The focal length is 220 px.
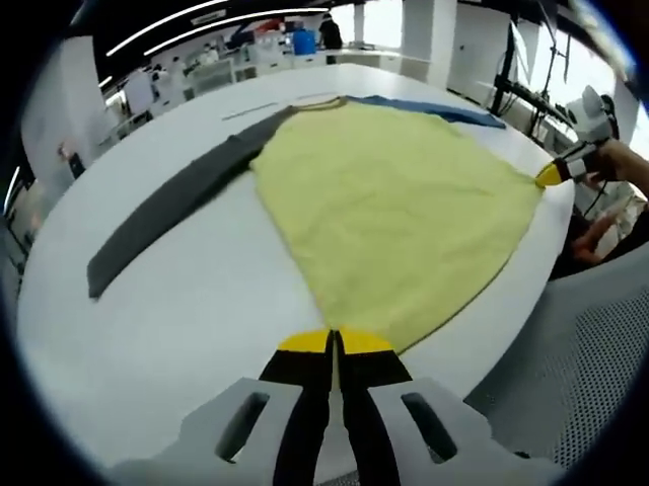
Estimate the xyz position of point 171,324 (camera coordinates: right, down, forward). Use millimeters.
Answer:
(-129, 69, 125)

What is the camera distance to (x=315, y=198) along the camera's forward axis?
20.1cm

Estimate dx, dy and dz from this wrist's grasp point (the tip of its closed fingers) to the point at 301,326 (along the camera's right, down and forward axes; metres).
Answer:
(-0.019, 0.008, 0.008)

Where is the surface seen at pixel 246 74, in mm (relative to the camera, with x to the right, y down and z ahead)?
(-933, -1755, 1676)

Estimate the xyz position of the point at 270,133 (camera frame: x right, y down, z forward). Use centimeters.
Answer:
(-9.7, -16.0, 29.3)

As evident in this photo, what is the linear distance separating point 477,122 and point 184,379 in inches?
25.24

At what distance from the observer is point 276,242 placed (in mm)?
173

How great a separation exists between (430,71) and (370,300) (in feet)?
14.80

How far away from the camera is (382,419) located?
0.04 metres

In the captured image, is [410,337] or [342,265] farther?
[342,265]

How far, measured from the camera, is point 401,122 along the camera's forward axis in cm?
31.7

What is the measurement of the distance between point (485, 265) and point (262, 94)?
645 millimetres

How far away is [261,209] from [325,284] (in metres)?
0.10

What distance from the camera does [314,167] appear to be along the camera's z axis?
23.1 cm

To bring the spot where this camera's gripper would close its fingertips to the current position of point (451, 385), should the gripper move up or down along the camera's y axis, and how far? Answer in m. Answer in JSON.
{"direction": "down", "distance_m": 0.049}

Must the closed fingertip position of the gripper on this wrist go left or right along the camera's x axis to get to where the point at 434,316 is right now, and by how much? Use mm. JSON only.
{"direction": "right", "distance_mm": 73}

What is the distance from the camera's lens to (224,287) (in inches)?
5.83

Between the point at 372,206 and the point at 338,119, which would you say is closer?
the point at 372,206

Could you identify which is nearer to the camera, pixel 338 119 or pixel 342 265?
pixel 342 265

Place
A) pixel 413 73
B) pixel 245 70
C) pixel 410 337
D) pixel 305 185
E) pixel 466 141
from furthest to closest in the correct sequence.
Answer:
pixel 413 73 → pixel 245 70 → pixel 466 141 → pixel 305 185 → pixel 410 337

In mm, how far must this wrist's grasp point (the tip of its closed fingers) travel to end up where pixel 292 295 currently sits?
35

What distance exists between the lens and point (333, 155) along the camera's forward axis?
24.6 cm

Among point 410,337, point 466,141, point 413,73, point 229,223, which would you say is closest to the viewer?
point 410,337

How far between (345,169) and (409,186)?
0.07 metres

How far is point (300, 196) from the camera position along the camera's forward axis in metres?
0.20

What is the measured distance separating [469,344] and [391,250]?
0.10 m

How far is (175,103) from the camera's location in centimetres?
136.9
